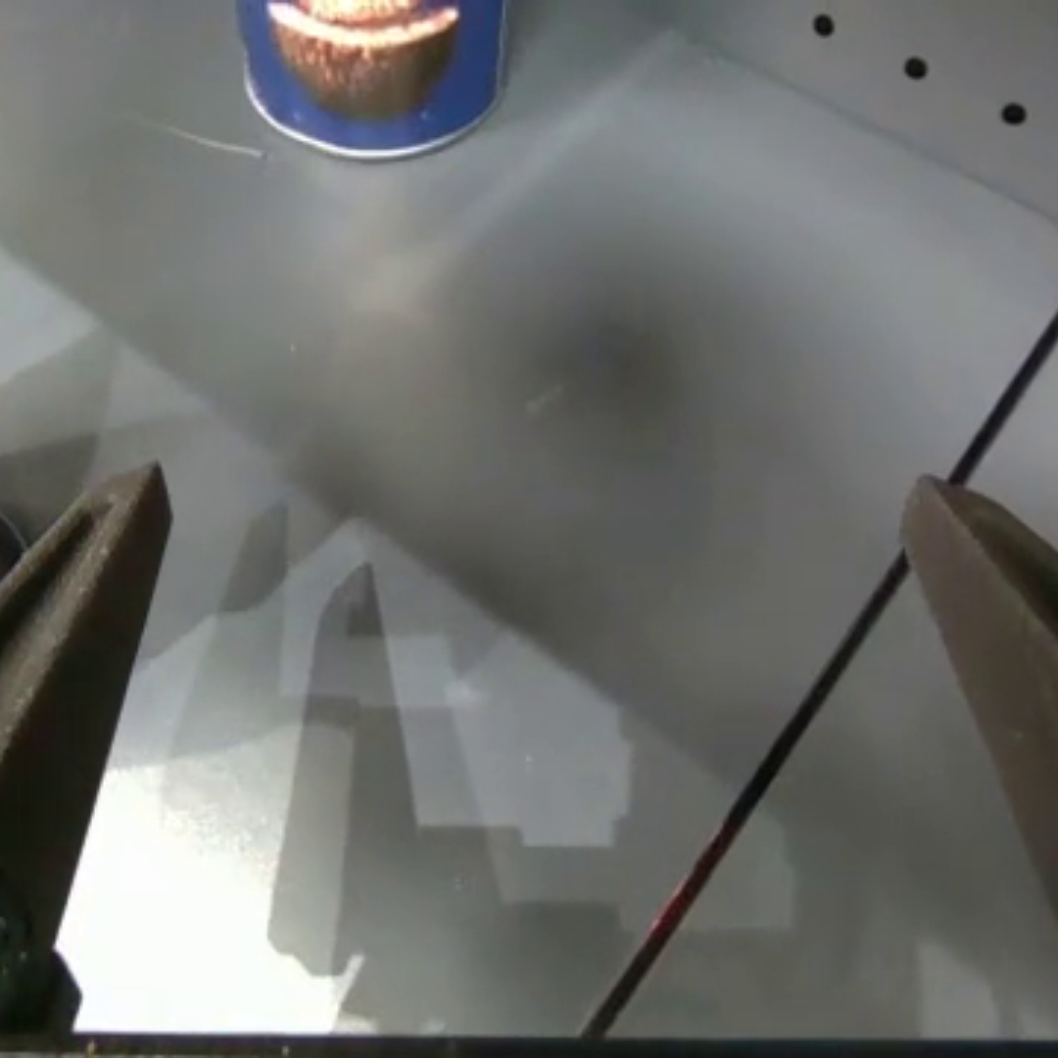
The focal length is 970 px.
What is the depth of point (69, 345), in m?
0.227
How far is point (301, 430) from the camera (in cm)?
21.5
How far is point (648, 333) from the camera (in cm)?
22.6
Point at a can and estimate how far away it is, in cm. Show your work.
Location: (371, 72)
Endpoints: (248, 79), (501, 79)
Span in the image = 501 - 248 = 253 px
Physical span ≈ 6.4 cm
Distance = focal length * physical span / span in the image = 970 * 6.4 / 253 = 24.5 cm
